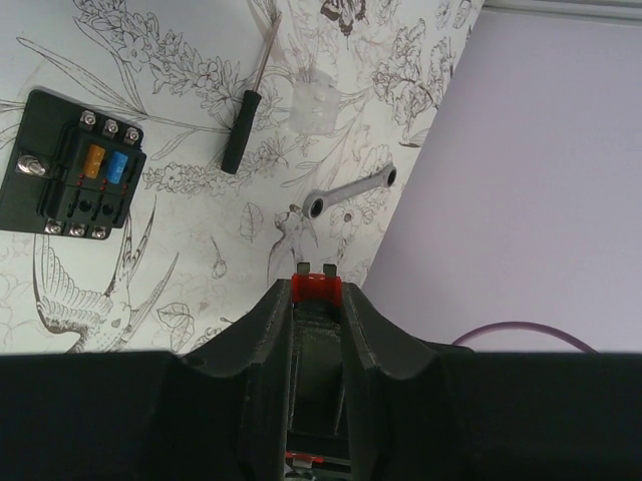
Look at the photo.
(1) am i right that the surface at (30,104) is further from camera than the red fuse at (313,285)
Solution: yes
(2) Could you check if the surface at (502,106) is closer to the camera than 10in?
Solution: no
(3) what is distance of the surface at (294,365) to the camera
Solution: 16.7cm
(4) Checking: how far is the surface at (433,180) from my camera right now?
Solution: 72.3cm
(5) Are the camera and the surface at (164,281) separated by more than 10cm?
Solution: yes
